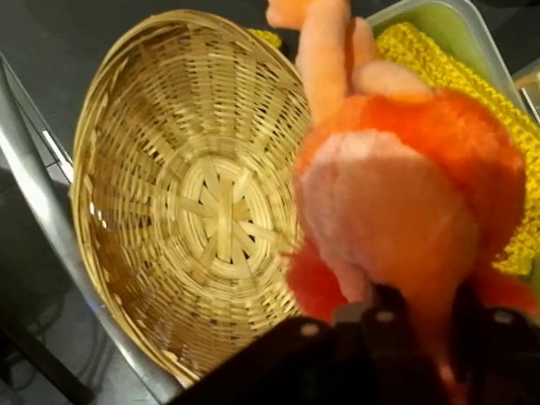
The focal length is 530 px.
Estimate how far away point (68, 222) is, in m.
0.440
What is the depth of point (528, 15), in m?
0.423
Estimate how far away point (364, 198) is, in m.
0.142
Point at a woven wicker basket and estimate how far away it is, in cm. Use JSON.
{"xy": [194, 123], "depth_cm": 35.3}
